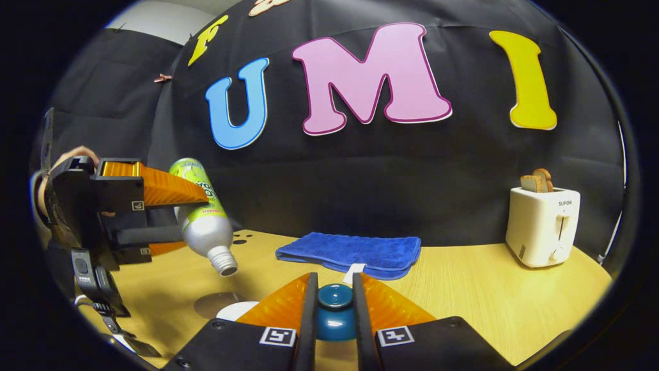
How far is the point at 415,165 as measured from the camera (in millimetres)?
431

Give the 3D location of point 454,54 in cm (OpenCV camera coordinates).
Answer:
(27.6, -33.7, 30.3)

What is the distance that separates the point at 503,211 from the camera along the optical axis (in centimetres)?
35.8

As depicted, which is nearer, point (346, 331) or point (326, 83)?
point (346, 331)

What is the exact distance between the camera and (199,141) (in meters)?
0.723

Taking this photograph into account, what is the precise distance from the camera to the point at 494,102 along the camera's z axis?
30.1 cm

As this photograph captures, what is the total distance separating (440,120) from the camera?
1.226 ft

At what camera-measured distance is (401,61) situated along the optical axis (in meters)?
0.361

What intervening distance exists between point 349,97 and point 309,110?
115 mm

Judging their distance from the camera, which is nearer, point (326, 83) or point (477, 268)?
point (477, 268)

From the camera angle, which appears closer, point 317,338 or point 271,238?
point 317,338

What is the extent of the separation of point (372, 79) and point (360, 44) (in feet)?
0.399

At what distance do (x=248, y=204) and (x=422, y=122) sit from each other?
2.073ft

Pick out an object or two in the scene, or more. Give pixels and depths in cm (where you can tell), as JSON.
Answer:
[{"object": "white toaster", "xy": [540, 226]}, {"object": "wooden table", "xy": [486, 295], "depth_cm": 20.6}, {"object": "folded blue towel", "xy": [348, 253], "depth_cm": 45.3}, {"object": "dark blue teacup lid", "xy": [335, 319], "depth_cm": 9.5}]

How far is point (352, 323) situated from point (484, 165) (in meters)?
0.446

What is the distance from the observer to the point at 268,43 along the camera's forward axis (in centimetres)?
48.5

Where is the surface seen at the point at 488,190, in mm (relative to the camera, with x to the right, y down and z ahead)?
(364, 13, 368)

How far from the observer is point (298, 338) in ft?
0.206
